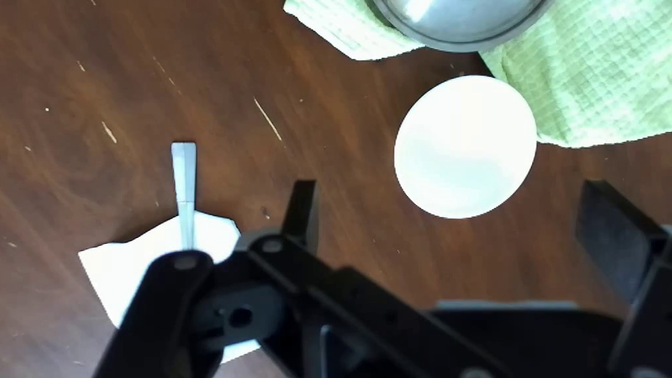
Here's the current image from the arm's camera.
The bowl near 465,147 — how wide is it in reality in inches?
5.5
At what distance from the camera does the white napkin near 131,262 appear in inches?
17.4
